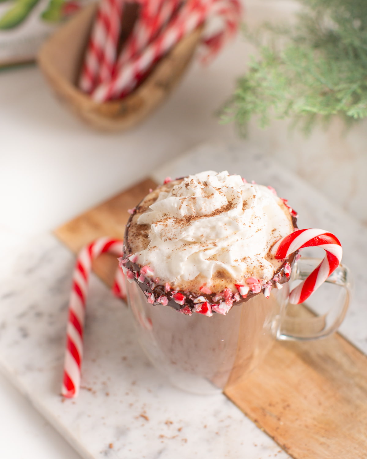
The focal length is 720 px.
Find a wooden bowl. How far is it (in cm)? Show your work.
Location: (113, 111)
Edge pixels: (37, 60), (172, 88)
Span in the image = √((172 − 37)² + (88 − 60)²) = 138 px
True span ≈ 10.8 cm
Distance = focal length × true span ÷ span in the image = 720 × 10.8 ÷ 138 = 56.3 cm
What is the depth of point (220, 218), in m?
0.34
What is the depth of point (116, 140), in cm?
59.7
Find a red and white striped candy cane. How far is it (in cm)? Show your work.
Location: (80, 309)
Edge pixels: (64, 395), (102, 237)
Span in the image = √((102 − 64)² + (395 − 237)²) = 163 px
True span ≈ 10.0 cm
Distance = focal length × true span ÷ span in the image = 720 × 10.0 ÷ 163 = 44.2 cm
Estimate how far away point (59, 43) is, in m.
0.57
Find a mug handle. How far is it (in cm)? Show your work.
Location: (314, 321)
Edge pixels: (294, 340), (340, 264)
Span in the image = √((340 − 294)² + (340 − 264)²) = 89 px
True span ≈ 5.0 cm
Distance = focal length × true span ÷ span in the image = 720 × 5.0 ÷ 89 = 40.4 cm
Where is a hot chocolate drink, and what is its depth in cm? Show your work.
Location: (207, 242)
Edge pixels: (120, 260), (295, 225)
Span in the image = √((295 − 120)² + (260 − 225)²) = 178 px
True span ≈ 8.5 cm
Distance = focal length × true span ÷ span in the image = 720 × 8.5 ÷ 178 = 34.4 cm
